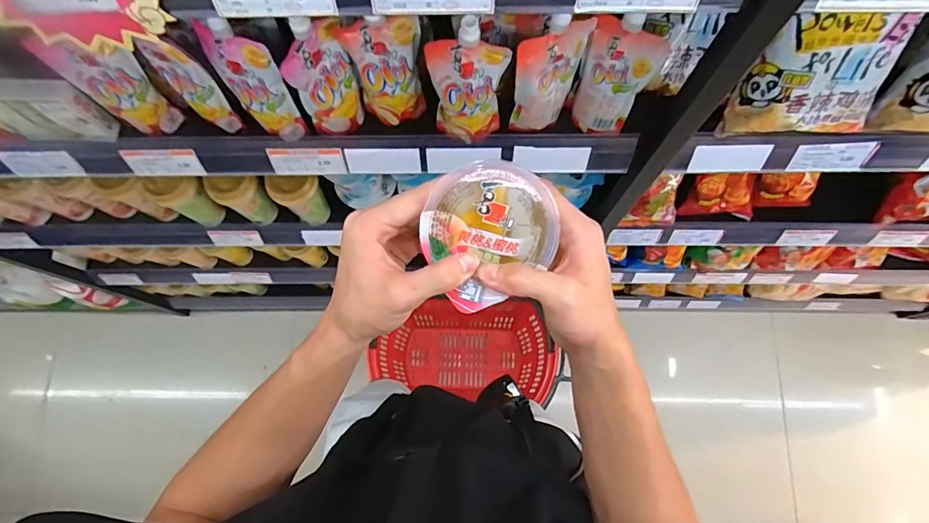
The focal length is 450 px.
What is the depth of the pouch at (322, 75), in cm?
49.7
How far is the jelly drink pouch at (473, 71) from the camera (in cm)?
48.4
